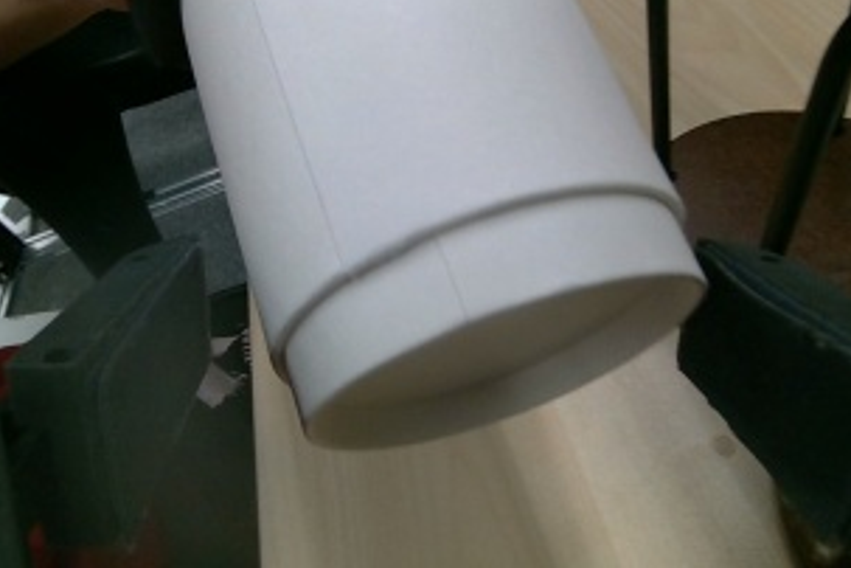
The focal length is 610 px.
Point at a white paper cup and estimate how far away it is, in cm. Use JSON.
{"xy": [453, 203], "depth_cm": 7.2}
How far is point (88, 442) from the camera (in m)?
0.062
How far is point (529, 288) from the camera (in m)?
0.069
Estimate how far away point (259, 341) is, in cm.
25.6
